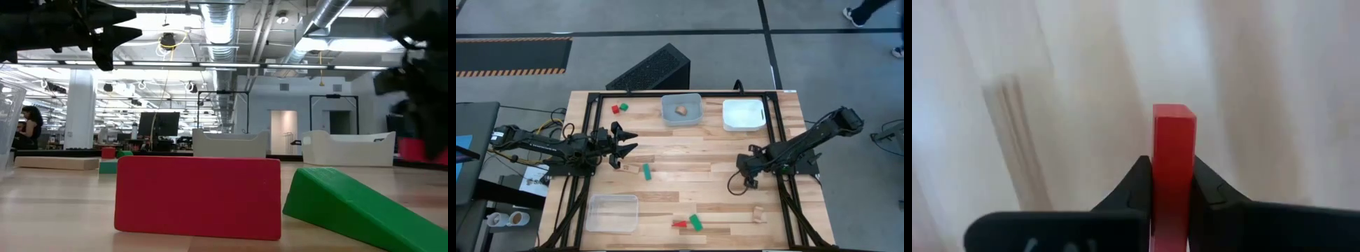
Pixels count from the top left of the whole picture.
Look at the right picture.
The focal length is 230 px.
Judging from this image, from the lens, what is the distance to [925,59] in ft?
0.443

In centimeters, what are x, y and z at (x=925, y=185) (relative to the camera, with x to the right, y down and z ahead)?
(-13.4, 3.7, 14.1)

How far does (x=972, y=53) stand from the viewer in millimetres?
135

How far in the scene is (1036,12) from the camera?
0.133 meters

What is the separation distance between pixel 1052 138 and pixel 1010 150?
0.092ft

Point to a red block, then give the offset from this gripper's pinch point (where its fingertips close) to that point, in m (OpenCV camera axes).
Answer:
(1173, 157), offset (0.001, -0.008, -0.031)

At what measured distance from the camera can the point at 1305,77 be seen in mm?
135

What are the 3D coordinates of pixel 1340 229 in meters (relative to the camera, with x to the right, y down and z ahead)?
(0.031, 0.016, 0.034)

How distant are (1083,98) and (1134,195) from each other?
0.280ft

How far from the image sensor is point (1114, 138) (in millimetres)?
138

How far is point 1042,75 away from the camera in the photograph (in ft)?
0.445

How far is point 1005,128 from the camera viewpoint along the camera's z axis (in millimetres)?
138

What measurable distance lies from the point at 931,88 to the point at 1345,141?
25.5 cm

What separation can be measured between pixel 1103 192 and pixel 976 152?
0.270ft

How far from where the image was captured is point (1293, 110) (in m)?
0.136
